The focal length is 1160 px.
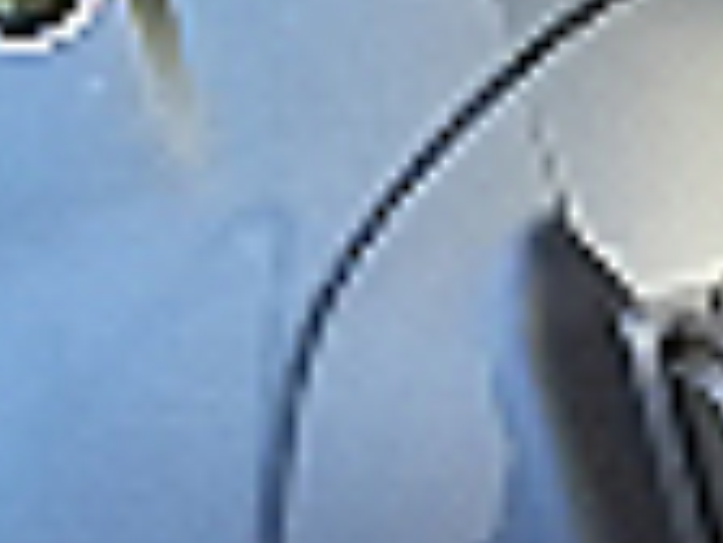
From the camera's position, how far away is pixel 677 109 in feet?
1.618

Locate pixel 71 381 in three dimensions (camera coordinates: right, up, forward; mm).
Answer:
(-92, -35, 404)

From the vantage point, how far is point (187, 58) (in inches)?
17.15

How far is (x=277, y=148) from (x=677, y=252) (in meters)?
0.170

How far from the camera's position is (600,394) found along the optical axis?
40.4 cm

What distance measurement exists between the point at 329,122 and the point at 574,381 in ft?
0.432

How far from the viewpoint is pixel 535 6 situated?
502 mm

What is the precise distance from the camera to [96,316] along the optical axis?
410 mm

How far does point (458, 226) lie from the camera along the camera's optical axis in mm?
435

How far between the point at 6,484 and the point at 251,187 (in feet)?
0.408

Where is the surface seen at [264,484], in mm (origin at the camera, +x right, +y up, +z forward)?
(-30, -71, 405)

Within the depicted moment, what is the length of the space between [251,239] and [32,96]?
8.9 cm

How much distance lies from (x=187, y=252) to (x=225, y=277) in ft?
0.052

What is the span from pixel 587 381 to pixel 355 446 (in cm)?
8.4

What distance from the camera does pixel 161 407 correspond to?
1.333ft

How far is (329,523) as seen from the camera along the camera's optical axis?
40.5cm

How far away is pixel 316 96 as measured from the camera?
43.9 centimetres

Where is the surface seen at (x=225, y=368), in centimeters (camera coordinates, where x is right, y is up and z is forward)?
(-4.4, -3.2, 41.2)
